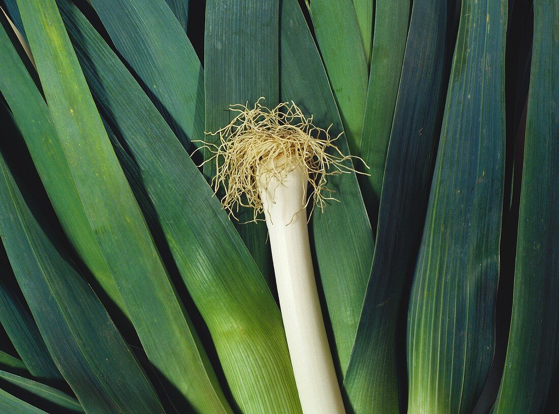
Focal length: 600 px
**Question:** Tell me the distance between the camera and the pale fibrous root. Tell me briefly.
**Answer:** 335 millimeters from the camera.

**Question:** How far off is pixel 38,111 from whoever took this picture? Tell me briefly.
**Answer:** Somewhere near 347 millimeters.

**Question:** Tell me if pixel 332,217 is nearer to the camera than 800 millimeters.
**Answer:** Yes.

**Question:** What's the 3D distance pixel 491,6 to the pale fibrous root near 273,155? Tell me briefly.
**Answer:** Roughly 144 millimeters.

**Question:** Give the depth of pixel 113,152 relative to the camera. Tell me briefly.
**Answer:** About 329 millimeters.

**Question:** Roughly how far is pixel 113,152 from pixel 38,111 in the actual scene? Tell me briefly.
**Answer:** 58 millimeters

